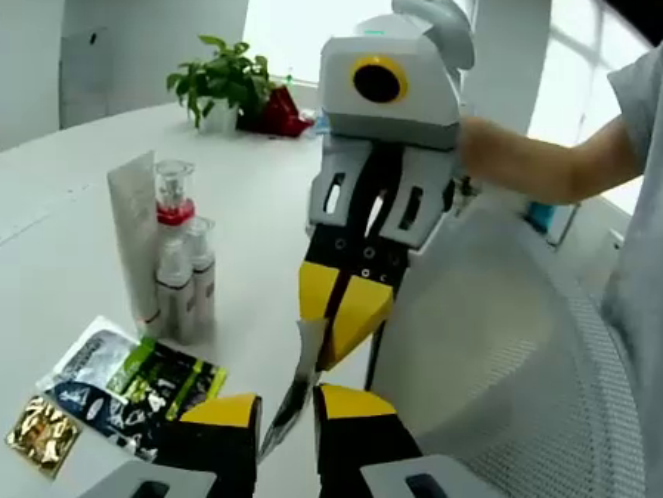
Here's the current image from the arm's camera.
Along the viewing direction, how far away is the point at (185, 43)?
about 206.4 cm
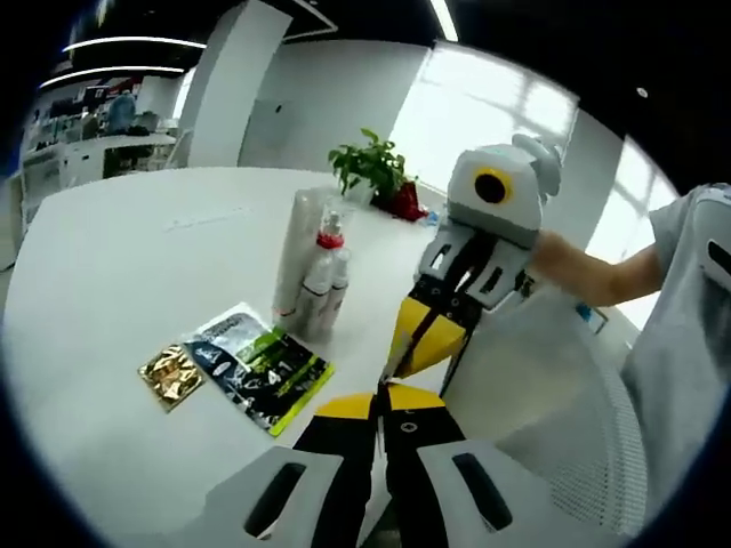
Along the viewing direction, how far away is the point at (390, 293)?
about 48.6 cm
